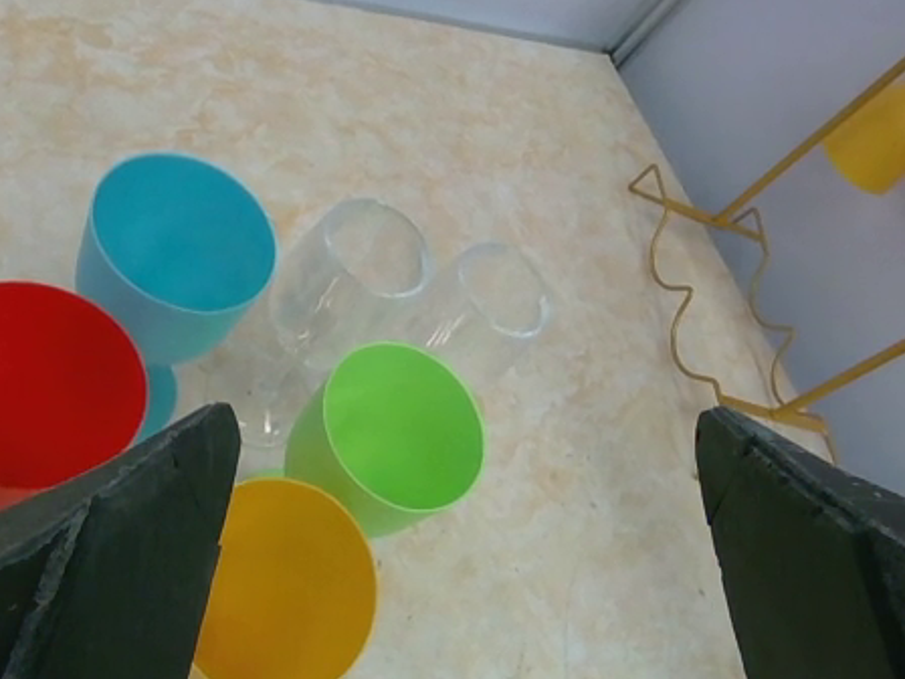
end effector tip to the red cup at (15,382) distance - 258 mm
